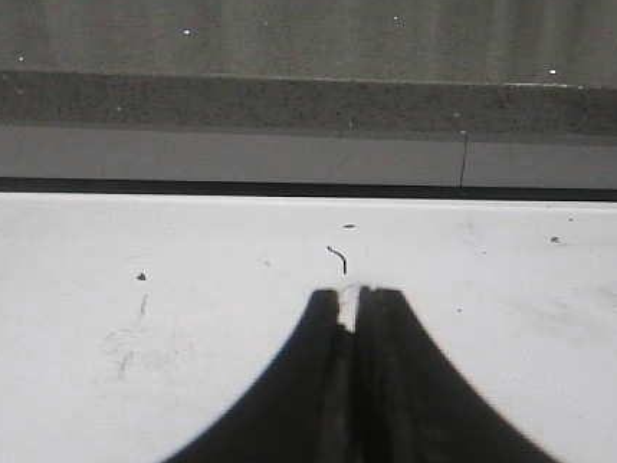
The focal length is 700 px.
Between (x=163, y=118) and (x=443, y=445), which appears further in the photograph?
(x=163, y=118)

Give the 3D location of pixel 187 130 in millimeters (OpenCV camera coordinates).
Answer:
(-89, -75, 526)

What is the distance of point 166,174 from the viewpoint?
0.55 metres

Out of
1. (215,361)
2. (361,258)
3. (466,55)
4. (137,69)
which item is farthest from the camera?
(466,55)

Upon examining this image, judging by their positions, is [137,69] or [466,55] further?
[466,55]

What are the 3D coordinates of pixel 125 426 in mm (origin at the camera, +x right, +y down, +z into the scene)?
(-84, 90, 346)

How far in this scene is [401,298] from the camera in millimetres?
112

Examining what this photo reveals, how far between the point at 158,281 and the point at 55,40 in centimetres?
24.2

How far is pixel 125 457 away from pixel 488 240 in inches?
10.94

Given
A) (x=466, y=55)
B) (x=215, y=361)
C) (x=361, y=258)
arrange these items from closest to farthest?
(x=215, y=361), (x=361, y=258), (x=466, y=55)

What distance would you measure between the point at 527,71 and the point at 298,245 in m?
0.22

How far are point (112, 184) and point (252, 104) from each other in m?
0.13

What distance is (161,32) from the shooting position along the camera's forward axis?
1.953 ft

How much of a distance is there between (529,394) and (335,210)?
0.21 m

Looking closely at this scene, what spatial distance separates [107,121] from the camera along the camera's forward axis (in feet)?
1.72

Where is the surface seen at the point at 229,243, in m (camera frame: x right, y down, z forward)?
(-0.054, 0.008, 0.487)

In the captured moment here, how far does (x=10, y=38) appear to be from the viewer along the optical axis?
0.57 m

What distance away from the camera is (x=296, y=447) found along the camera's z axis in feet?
0.23

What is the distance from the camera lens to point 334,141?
20.73 inches

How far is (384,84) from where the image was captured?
49.7cm

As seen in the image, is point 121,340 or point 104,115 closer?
point 121,340

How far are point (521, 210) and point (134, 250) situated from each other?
0.922 ft

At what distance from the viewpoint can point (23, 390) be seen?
14.42 inches
